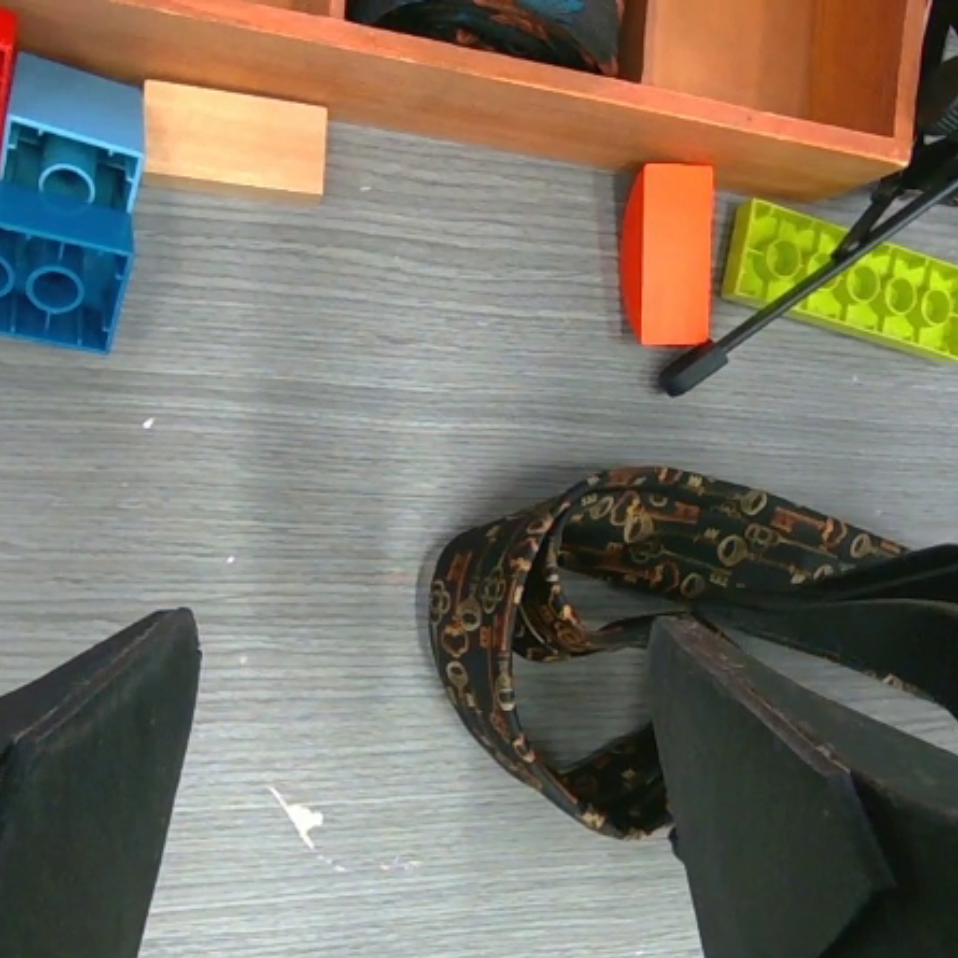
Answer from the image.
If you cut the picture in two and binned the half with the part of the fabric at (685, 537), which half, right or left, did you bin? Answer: Right.
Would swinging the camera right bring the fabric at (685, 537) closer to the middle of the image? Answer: Yes.
